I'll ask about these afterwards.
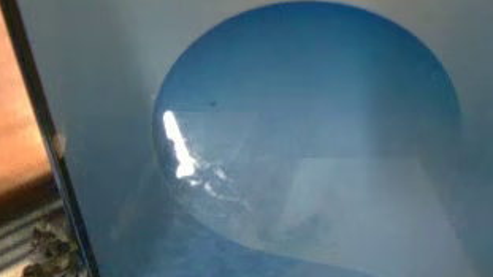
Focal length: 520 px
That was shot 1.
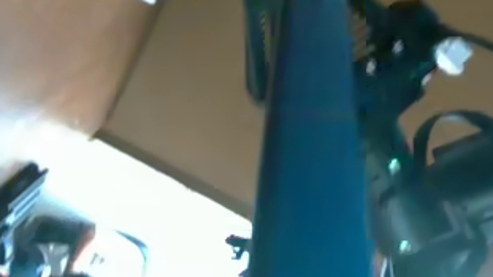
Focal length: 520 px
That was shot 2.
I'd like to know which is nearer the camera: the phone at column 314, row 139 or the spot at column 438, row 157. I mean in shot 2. phone at column 314, row 139
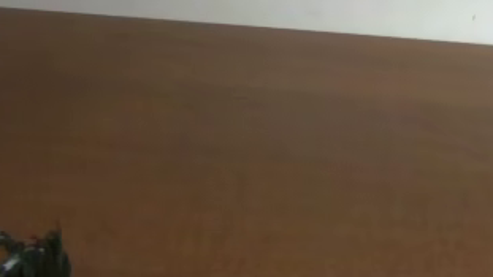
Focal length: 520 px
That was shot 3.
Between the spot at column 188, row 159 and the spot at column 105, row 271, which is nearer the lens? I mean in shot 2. spot at column 188, row 159
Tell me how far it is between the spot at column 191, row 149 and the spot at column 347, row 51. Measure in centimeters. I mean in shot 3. 24.3
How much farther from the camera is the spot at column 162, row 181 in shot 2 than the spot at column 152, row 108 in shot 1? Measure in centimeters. 91.7
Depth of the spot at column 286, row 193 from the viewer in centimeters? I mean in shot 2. 7.5
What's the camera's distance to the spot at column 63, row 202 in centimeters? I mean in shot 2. 253.9
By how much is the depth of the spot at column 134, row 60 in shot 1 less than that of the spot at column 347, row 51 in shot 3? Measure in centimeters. 50.7
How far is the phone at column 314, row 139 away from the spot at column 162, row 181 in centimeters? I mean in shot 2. 92.7
